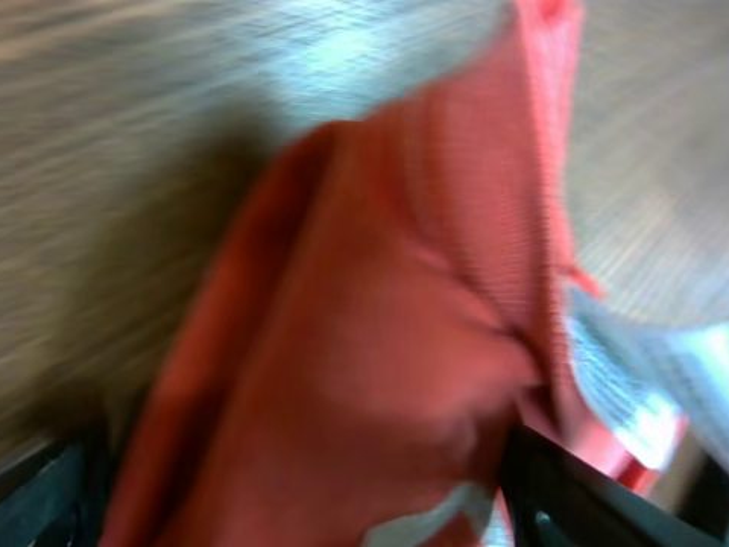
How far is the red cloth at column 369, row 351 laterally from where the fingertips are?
1.2 cm right
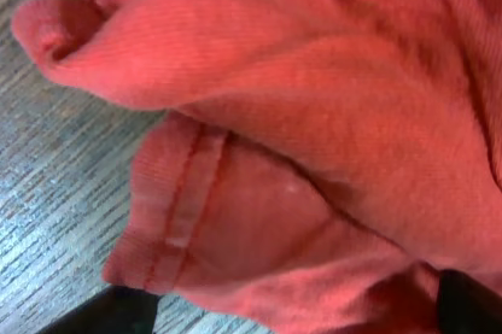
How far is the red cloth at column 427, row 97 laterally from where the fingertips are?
2.9 cm right
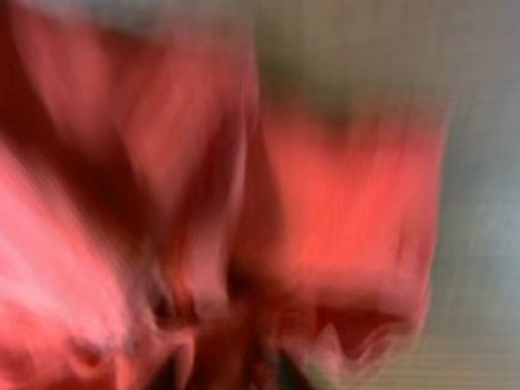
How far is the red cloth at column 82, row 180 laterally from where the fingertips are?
4.3 cm left
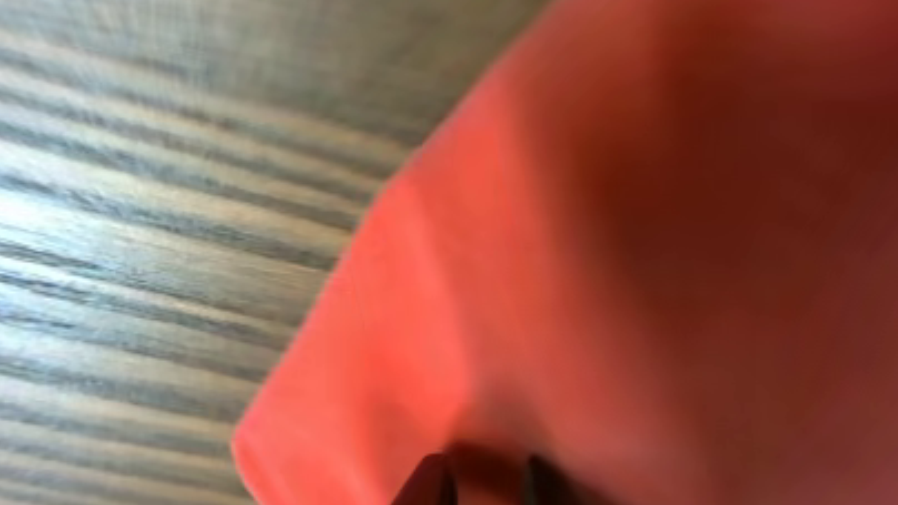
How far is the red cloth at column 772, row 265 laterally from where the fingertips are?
4.2 cm right
